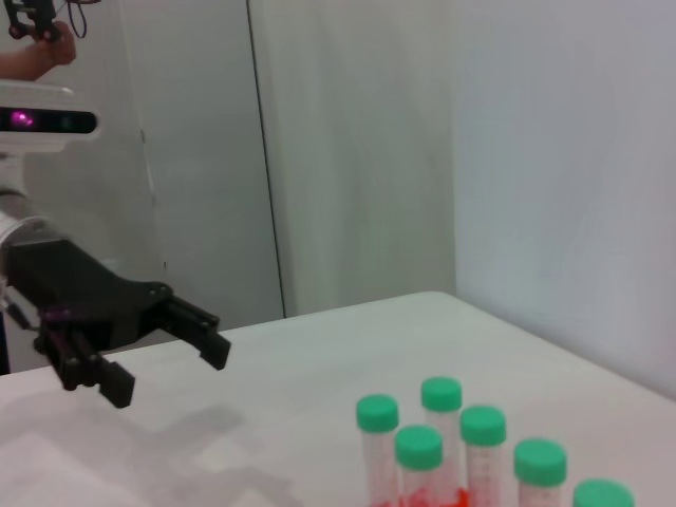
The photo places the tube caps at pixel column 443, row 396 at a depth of 31.7 centimetres.
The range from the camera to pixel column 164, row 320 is 42.9 centimetres.
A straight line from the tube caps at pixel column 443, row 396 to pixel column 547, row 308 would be 42.8 centimetres long.
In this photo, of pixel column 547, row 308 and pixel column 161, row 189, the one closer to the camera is pixel column 547, row 308.
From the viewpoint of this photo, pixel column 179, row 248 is 177.1 centimetres away.
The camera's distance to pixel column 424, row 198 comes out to 103.4 centimetres.
